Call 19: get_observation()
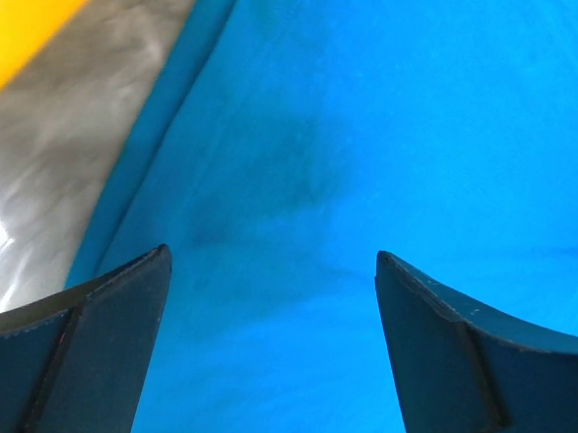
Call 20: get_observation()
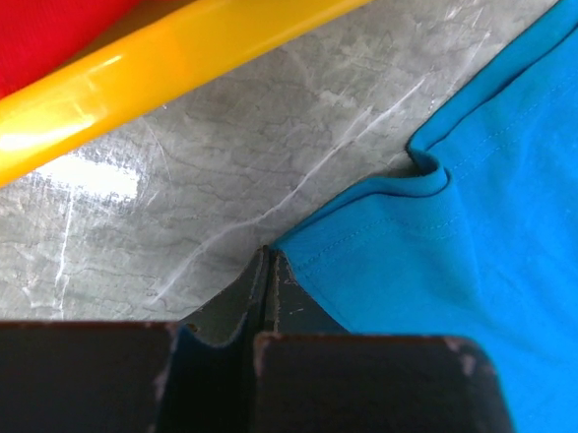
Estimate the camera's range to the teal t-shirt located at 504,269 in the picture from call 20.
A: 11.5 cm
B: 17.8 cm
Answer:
B
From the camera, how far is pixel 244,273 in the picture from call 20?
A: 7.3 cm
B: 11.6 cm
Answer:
B
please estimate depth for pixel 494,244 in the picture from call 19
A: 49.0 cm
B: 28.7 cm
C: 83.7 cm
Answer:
B
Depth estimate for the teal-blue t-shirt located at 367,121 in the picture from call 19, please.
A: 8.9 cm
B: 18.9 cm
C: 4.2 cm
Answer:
B
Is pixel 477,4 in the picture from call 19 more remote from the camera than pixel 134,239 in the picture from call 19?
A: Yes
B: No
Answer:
A
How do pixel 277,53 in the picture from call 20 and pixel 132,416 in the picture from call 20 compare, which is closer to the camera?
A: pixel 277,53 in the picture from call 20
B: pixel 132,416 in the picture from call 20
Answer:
B
